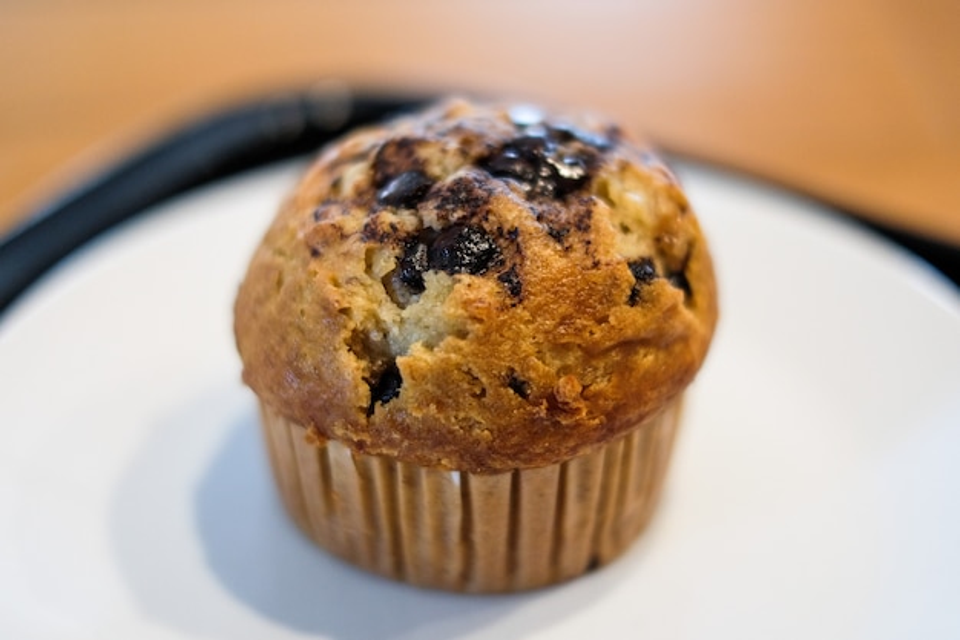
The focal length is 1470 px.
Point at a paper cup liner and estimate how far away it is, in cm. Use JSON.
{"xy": [473, 510], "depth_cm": 22.5}
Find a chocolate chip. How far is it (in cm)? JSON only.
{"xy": [540, 163], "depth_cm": 22.8}
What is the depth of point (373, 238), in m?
0.22
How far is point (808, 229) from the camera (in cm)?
30.2
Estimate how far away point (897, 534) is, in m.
0.24
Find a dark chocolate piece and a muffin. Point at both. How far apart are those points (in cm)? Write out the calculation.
Dark chocolate piece: pixel (463, 250), depth ≈ 21.6 cm
Muffin: pixel (474, 344), depth ≈ 21.1 cm
Offset across the image ≈ 1.4 cm
Depth offset = 21.6 - 21.1 = 0.5 cm
Total distance = sqrt(offset across the image^2 + depth offset^2) = sqrt(1.4^2 + 0.5^2) = 1.5 cm
